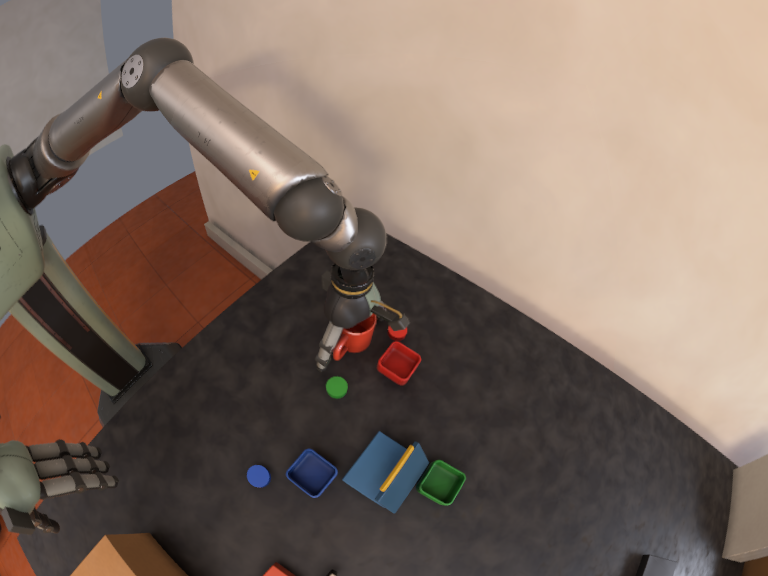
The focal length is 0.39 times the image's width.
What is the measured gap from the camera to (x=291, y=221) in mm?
273

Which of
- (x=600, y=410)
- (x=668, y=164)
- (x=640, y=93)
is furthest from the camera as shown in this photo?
(x=600, y=410)

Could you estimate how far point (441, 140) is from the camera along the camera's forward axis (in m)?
0.60

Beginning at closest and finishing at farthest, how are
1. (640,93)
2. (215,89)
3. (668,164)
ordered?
(215,89), (640,93), (668,164)

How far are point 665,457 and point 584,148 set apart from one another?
763 mm

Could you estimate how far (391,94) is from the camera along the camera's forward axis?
0.59m

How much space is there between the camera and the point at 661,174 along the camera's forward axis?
35.3 centimetres

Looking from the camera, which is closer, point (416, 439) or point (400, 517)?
point (400, 517)

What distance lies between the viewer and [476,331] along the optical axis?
23.60 inches

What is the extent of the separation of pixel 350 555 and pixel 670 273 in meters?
0.80

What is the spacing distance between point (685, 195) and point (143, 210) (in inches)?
115.39

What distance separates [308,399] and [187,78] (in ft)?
1.60

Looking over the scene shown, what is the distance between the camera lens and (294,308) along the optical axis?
57.4 centimetres

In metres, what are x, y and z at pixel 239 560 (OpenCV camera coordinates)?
(-0.214, 0.404, 0.273)

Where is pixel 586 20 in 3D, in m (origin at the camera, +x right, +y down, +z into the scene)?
(0.341, -0.450, 0.271)

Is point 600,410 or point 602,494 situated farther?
point 600,410

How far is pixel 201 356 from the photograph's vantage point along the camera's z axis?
0.47m

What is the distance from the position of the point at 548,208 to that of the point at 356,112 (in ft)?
1.69

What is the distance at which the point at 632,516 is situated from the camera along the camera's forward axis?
1.113 ft

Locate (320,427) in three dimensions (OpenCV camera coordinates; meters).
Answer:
(-0.102, 0.225, 0.438)

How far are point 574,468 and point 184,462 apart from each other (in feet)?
2.30

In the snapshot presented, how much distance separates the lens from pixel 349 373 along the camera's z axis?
0.51m

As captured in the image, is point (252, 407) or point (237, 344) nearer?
point (252, 407)
